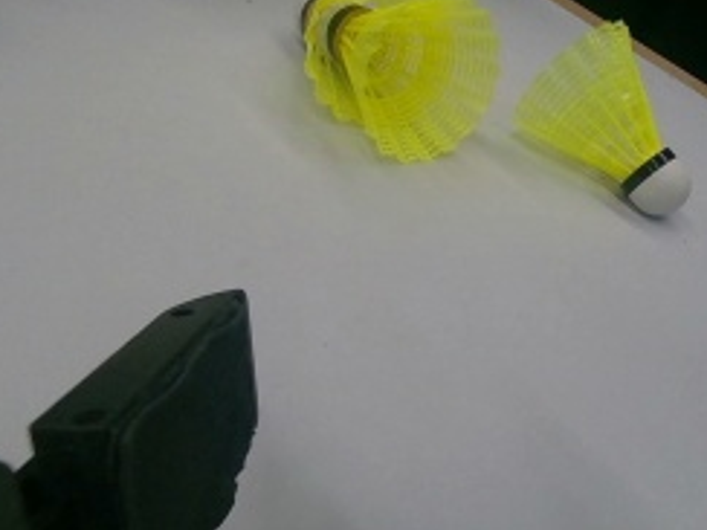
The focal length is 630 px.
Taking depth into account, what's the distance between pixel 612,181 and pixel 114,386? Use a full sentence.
The estimated distance from pixel 114,386 to pixel 612,181 is 0.262 m.
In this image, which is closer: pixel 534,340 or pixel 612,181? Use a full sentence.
Of pixel 534,340 and pixel 612,181, the camera is closer to pixel 534,340.
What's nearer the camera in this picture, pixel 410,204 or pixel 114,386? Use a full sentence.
Of the two, pixel 410,204 and pixel 114,386, the one nearest the camera is pixel 114,386.
